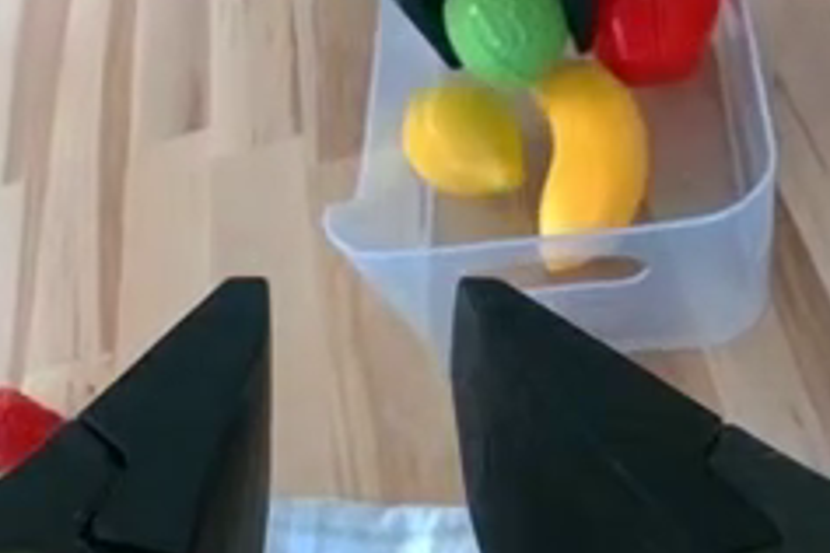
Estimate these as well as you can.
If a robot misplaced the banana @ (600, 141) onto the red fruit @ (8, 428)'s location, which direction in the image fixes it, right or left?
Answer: right
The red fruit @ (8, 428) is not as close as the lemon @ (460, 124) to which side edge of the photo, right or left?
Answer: right
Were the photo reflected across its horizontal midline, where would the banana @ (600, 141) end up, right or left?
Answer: right
